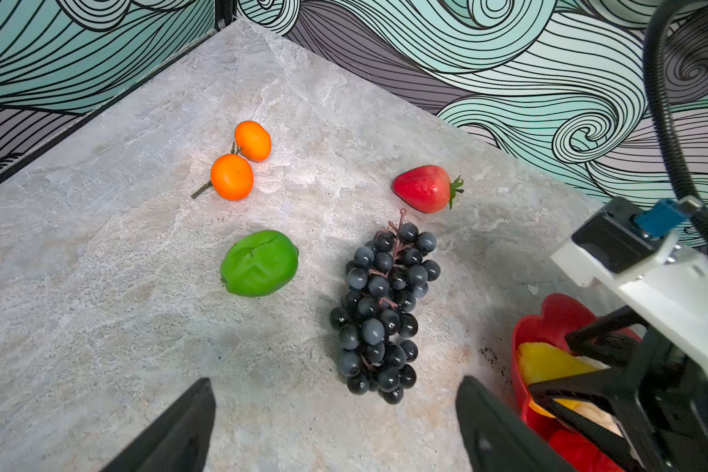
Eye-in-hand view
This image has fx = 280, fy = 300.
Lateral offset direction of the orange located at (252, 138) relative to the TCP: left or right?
left
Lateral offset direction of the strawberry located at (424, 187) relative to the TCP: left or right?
right
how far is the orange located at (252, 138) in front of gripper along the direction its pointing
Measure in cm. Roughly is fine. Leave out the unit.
26
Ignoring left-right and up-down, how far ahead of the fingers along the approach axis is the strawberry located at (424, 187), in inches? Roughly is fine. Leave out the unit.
11
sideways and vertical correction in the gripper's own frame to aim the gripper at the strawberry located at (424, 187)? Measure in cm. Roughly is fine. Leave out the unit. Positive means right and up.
(11, -4)
